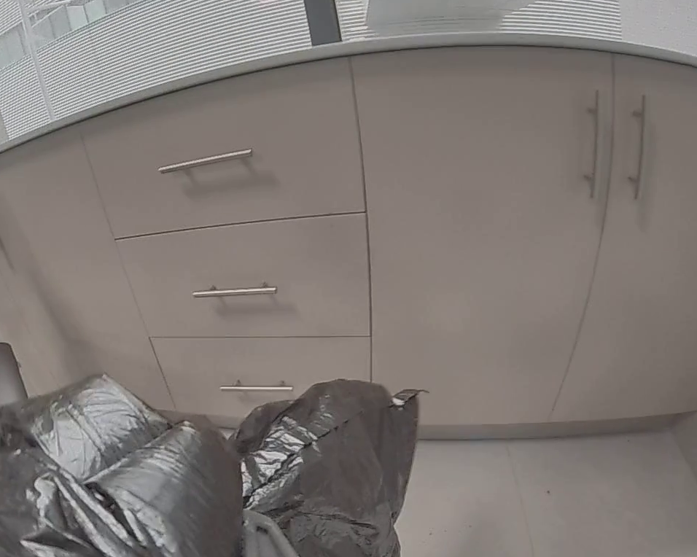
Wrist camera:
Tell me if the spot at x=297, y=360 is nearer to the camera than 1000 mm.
Yes.
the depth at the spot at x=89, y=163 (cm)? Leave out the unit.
53.6
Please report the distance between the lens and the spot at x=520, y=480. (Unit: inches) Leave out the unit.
29.7
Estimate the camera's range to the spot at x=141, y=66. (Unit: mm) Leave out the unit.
887
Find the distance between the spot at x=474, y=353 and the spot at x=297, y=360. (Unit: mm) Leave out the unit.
322
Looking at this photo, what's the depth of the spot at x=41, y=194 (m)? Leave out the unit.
0.556
